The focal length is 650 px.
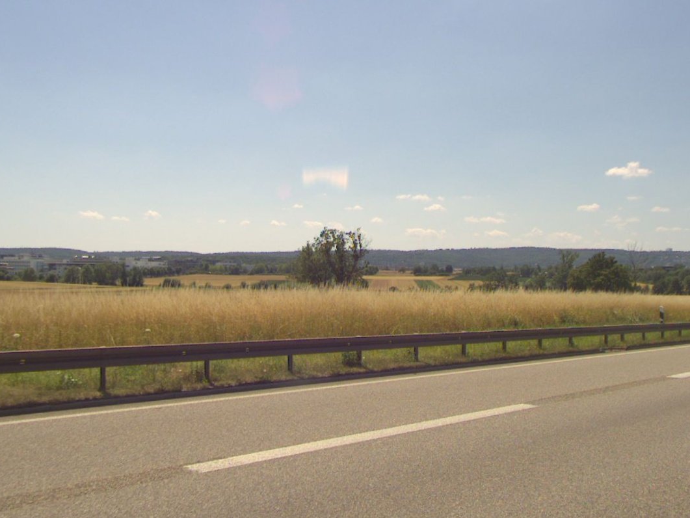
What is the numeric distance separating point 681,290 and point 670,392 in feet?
104

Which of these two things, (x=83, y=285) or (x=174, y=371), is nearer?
(x=174, y=371)

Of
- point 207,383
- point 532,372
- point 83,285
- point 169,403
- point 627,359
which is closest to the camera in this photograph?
point 169,403

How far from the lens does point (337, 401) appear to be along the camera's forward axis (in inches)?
386

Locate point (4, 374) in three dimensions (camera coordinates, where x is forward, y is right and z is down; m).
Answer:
(9.83, -5.45, 1.77)

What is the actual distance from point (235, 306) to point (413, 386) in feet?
19.7

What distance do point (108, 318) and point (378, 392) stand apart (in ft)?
20.2

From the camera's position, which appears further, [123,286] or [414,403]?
[123,286]

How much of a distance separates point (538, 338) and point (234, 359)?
12512 mm

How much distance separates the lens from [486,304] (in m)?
24.1

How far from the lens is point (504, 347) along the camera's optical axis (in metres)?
18.4

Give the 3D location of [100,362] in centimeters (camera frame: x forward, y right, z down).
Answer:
(946, -372, 151)

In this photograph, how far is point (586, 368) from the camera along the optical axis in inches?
608

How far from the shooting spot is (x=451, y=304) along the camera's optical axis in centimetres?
2166

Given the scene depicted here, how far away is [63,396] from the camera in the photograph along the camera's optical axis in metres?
8.90

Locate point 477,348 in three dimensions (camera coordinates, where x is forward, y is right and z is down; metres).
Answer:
(17.64, 3.54, 2.33)

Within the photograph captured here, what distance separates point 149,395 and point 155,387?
26 centimetres

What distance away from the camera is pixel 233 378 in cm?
1132

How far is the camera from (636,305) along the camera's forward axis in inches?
1290

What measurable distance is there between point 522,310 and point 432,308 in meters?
5.87

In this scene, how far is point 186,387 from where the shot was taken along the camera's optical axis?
1045 cm

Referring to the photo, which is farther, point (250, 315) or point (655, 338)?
point (655, 338)

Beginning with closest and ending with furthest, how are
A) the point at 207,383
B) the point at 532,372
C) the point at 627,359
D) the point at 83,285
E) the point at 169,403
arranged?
1. the point at 169,403
2. the point at 207,383
3. the point at 83,285
4. the point at 532,372
5. the point at 627,359
